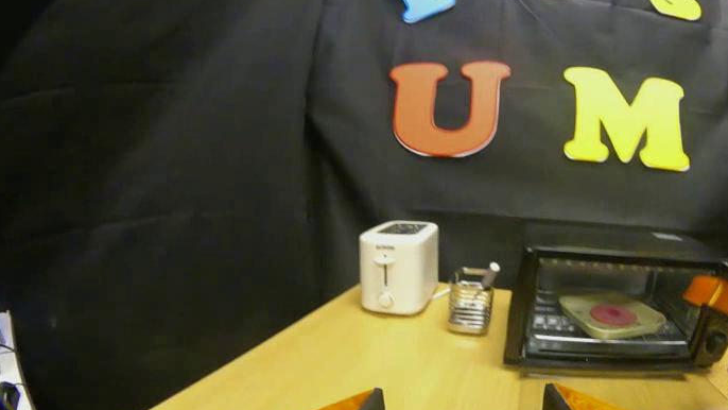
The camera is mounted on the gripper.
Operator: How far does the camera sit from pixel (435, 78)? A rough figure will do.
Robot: Roughly 81 cm.
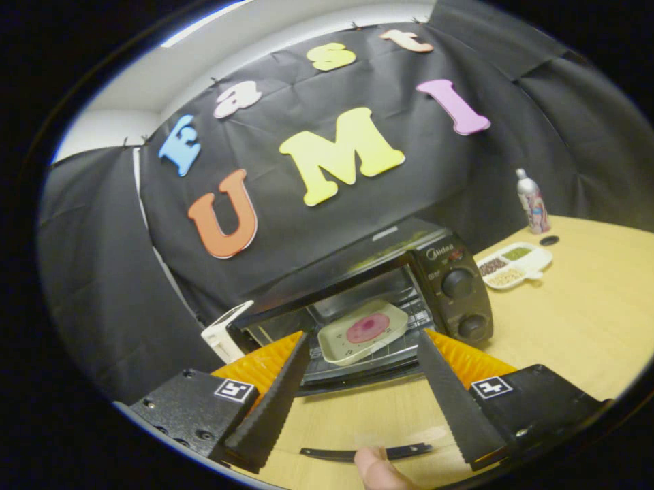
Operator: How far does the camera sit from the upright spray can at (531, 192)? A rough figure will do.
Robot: Roughly 36 cm.
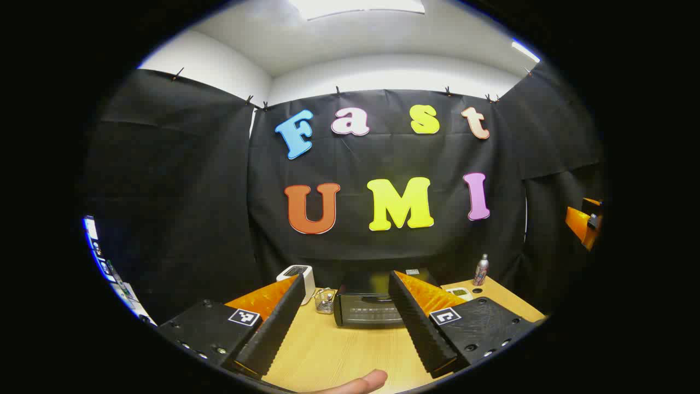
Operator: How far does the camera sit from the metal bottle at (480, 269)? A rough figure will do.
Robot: Roughly 53 cm.
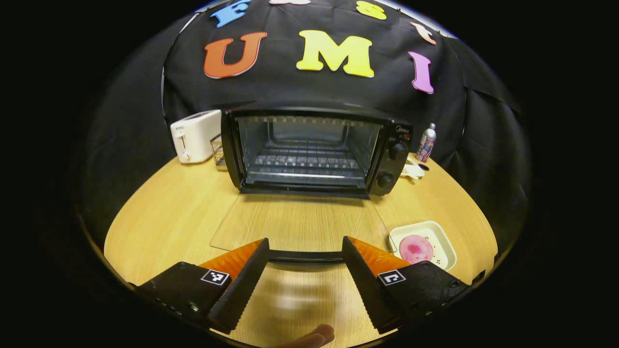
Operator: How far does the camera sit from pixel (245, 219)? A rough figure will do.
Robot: Roughly 25 cm.
